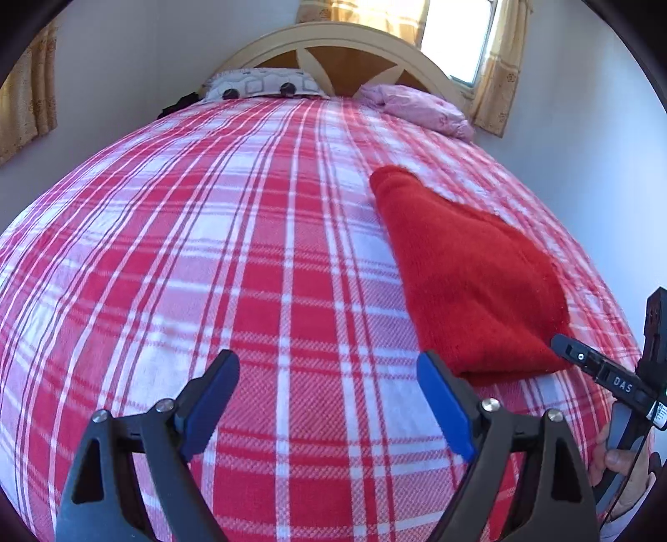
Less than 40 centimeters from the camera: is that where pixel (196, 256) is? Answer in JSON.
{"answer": true}
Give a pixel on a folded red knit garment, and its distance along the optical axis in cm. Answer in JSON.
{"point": [466, 271], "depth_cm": 16.0}
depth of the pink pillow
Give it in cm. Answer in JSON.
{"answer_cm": 93.5}
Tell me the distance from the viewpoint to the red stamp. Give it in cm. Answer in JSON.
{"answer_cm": null}
